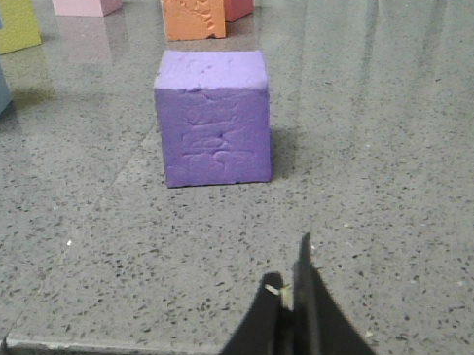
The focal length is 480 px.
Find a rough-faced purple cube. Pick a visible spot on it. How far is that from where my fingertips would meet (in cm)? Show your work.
Where the fingertips would meet: at (295, 307), depth ≈ 11.7 cm
Rough-faced purple cube: at (213, 116), depth ≈ 25.0 cm
Forward = object depth - fingertip depth = 25.0 - 11.7 = 13.3 cm
Right of the fingertips ≈ -3.9 cm
Down from the fingertips ≈ -6.3 cm
Straight-line distance = √(forward² + right² + down²) = √(13.3² + (-3.9)² + (-6.3)²) = 15.2 cm
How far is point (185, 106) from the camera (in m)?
0.246
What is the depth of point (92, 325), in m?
0.189
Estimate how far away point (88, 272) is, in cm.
21.3
